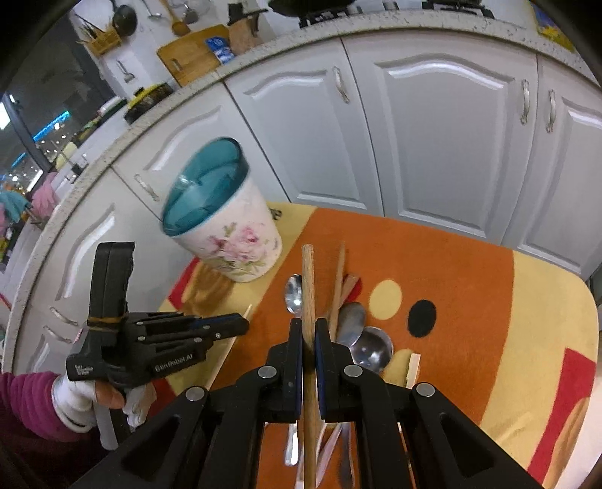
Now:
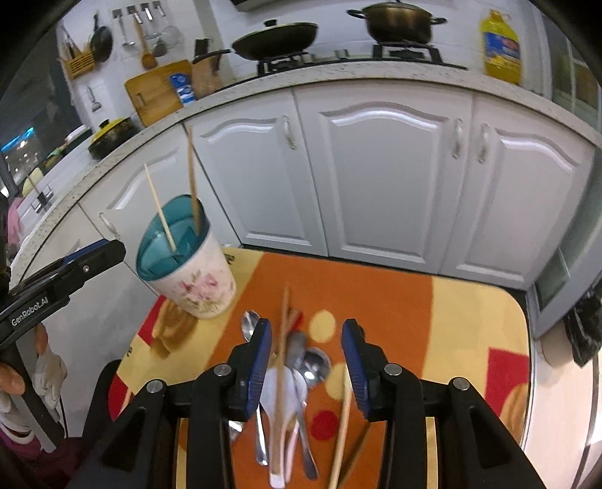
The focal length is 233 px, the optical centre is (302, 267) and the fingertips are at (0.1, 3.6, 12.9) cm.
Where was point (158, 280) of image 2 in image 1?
[184, 234]
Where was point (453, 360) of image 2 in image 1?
[531, 356]
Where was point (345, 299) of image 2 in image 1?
[412, 269]
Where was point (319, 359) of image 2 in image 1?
[379, 342]
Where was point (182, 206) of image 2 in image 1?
[220, 152]
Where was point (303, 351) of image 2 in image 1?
[360, 329]
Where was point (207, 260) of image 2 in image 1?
[244, 209]
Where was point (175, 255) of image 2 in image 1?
[207, 206]
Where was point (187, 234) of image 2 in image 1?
[222, 182]
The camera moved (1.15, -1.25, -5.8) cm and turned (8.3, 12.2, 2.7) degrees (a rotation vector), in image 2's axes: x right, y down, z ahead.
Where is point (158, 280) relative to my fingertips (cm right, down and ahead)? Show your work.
Same point in image 1: (184, 234)
Lens distortion: too large to triangulate
Depth ≈ 22.8 cm
Right of the camera ≈ -16.4 cm
Down from the camera ≈ 1.5 cm
Offset = (right, down, depth) - fingertips = (-16.4, 1.5, 22.8) - (0.1, 3.6, 12.9) = (-16.5, -2.1, 9.9) cm
Between the fingers? no
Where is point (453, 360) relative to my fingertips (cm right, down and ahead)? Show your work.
Same point in image 1: (531, 356)
Lens distortion: too large to triangulate
Depth ≈ 20.4 cm
Right of the camera ≈ 16.9 cm
Down from the camera ≈ 10.4 cm
Offset = (right, down, depth) - fingertips = (16.9, 10.4, 20.4) - (0.1, 3.6, 12.9) = (16.8, 6.8, 7.5) cm
Between the fingers? no
